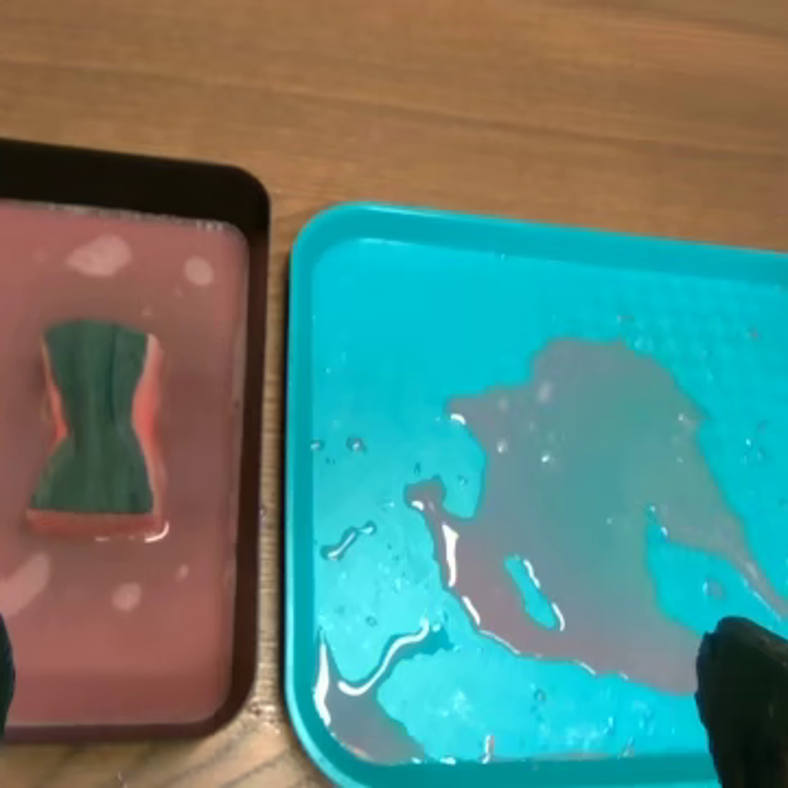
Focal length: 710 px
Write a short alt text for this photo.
Two trays sit side by side, one holding a scrubbing sponge in pinkish liquid and the other with liquid spilled across it.

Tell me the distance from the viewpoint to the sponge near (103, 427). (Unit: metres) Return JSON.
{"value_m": 0.301}

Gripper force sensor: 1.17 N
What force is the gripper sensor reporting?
The gripper sensor is reporting a force of 1.17 N.

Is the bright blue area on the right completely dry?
No, there's liquid on it.

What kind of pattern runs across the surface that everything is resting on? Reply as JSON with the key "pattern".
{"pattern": "wood grain"}

